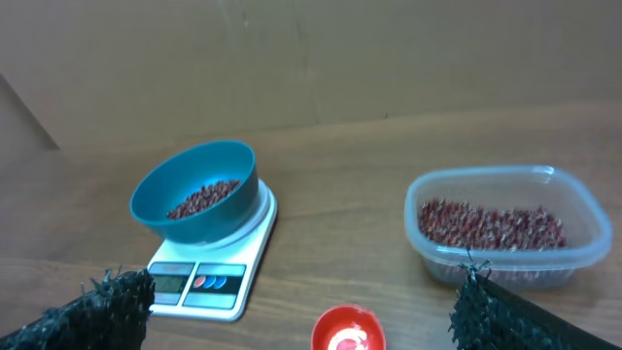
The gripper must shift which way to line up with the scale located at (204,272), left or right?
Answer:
left
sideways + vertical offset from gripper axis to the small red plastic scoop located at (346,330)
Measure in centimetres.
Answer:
right 3.4 centimetres, down 17.9 centimetres
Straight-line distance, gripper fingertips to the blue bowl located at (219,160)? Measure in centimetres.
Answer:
41.5 centimetres
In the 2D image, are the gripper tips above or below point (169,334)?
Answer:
above
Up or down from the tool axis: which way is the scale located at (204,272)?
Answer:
down
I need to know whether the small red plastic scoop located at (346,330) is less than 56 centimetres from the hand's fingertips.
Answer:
yes
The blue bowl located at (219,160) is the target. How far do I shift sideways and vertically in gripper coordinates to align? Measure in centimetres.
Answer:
left 13.9 centimetres, down 11.1 centimetres
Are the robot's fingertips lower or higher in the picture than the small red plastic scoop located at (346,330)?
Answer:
higher
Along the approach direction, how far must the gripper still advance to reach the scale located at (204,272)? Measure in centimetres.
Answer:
22.7 centimetres
